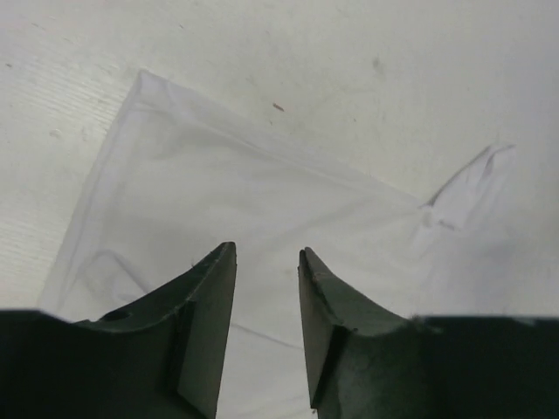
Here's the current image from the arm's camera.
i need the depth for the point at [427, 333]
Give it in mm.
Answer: 32 mm or so.
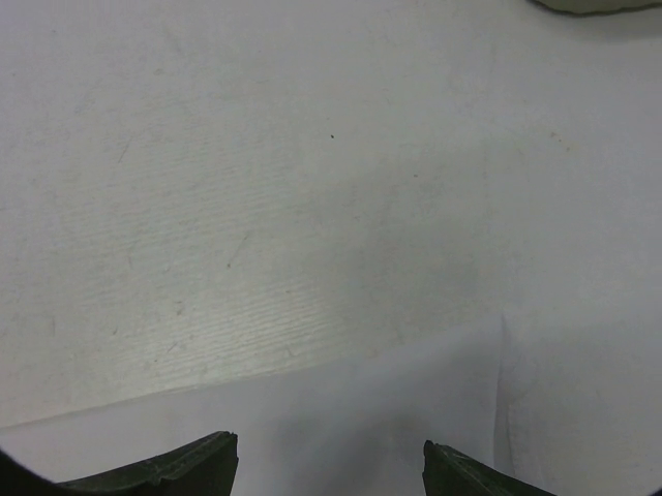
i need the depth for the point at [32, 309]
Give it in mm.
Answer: 208 mm or so.
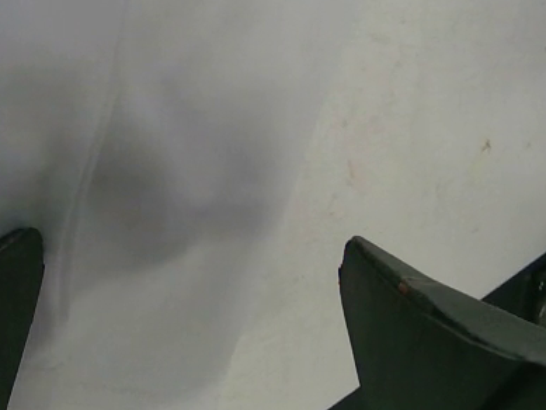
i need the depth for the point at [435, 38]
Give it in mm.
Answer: 233 mm or so.
